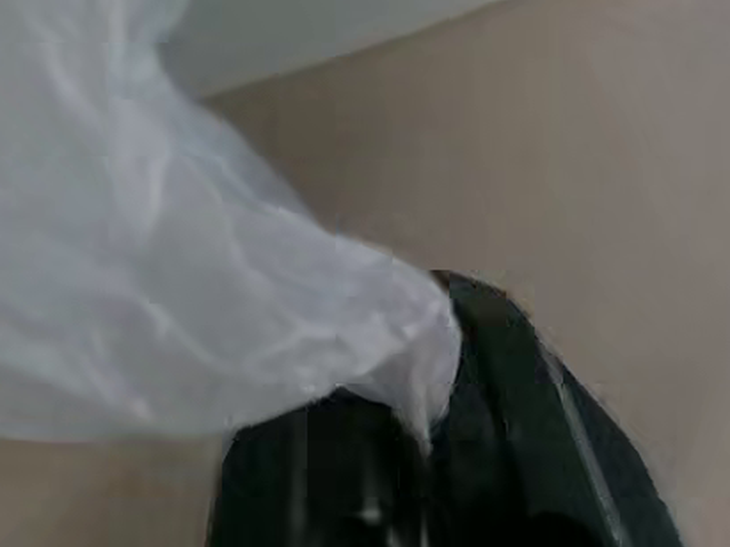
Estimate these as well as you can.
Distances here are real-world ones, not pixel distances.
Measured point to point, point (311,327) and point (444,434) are 1.6 cm apart.
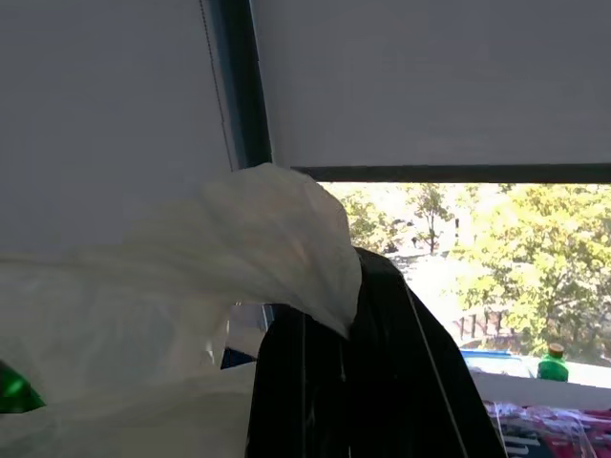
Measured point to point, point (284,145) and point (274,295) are 72.3 cm apart.
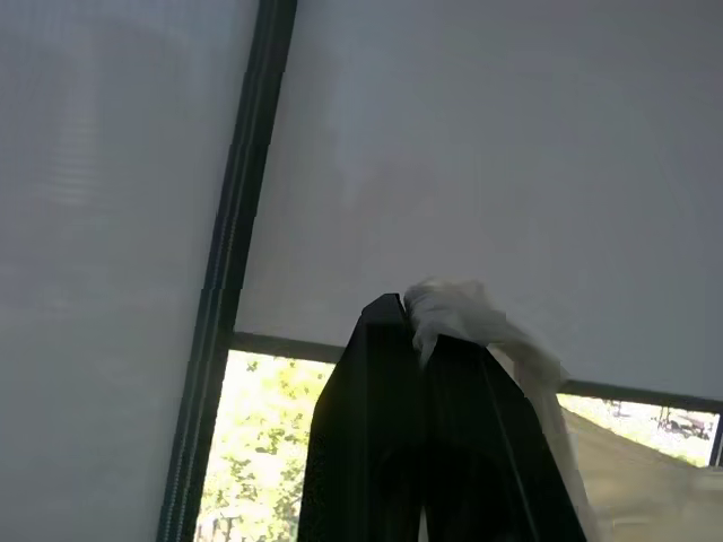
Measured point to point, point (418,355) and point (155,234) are 55.4 cm apart.
